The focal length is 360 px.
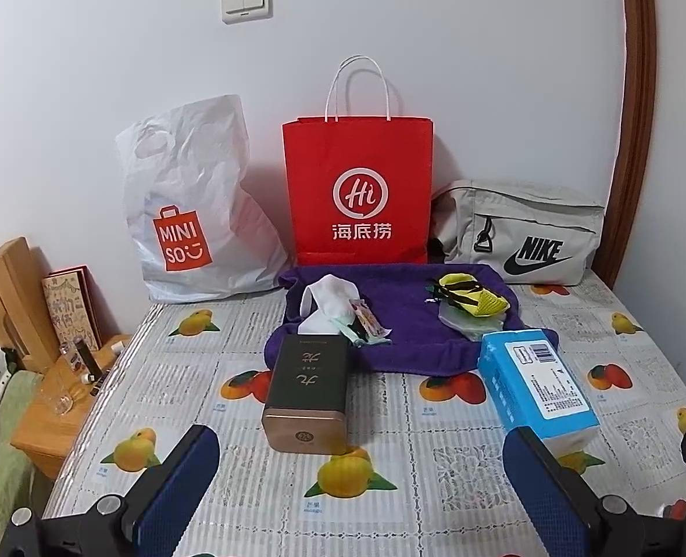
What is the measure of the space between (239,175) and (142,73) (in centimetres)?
35.9

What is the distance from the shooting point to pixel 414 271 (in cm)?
59.1

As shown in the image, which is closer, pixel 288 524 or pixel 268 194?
pixel 288 524

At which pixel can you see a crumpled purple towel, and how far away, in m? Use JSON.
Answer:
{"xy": [396, 326], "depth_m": 0.501}

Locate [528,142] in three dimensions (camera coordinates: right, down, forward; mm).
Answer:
(370, -291, 623)

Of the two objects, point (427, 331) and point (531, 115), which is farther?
point (531, 115)

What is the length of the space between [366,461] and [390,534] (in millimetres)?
83

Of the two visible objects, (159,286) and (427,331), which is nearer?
(427,331)

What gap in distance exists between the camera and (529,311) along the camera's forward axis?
21.21 inches

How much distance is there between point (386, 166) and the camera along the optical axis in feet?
1.738

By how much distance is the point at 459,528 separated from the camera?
0.250m

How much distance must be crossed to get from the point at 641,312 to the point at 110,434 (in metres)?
1.024

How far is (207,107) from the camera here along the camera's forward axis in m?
0.419

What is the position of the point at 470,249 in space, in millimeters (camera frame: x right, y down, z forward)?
(219, -54, 593)

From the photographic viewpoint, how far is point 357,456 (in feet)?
1.081

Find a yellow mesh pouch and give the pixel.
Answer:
(475, 300)

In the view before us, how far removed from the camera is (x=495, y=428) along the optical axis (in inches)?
13.72

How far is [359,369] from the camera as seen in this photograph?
0.427m

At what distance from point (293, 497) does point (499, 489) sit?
0.202 m
